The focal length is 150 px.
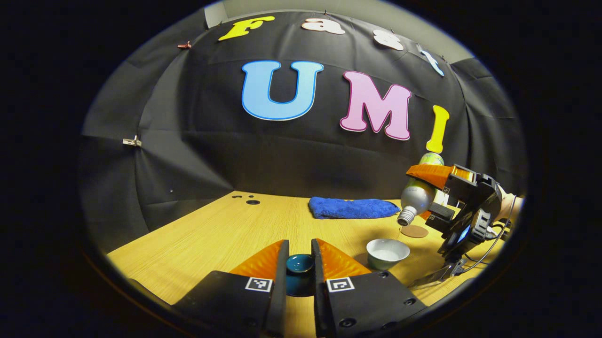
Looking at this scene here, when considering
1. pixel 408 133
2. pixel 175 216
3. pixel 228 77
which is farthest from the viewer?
pixel 408 133

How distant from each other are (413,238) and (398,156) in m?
0.47

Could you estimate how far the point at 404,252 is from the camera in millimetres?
178

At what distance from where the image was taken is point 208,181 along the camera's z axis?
59.7 centimetres

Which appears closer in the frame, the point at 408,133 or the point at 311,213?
the point at 311,213

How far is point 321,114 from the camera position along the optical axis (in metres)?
0.56

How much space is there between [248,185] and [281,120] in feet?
1.14

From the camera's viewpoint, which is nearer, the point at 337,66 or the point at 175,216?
the point at 175,216

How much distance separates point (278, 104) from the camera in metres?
0.53

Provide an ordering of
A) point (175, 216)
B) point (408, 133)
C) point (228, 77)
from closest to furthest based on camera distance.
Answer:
point (175, 216), point (228, 77), point (408, 133)

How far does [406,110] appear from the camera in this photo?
21.10 inches

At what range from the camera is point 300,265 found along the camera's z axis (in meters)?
0.09

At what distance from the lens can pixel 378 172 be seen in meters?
0.63

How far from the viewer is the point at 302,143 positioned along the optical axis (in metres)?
0.59

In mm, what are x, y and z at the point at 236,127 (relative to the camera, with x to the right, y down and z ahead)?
(-257, -210, 552)

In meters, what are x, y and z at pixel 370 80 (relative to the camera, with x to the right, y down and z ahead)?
(0.323, -0.479, 0.505)

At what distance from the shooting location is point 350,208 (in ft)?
1.60

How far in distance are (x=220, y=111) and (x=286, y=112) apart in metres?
0.28

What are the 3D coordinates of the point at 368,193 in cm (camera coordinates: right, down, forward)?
(33.2, 11.2, 66.4)

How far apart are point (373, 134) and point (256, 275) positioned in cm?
67.1

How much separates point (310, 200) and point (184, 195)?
1.911ft

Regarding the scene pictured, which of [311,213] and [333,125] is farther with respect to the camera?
[333,125]

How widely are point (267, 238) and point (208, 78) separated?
0.78 meters
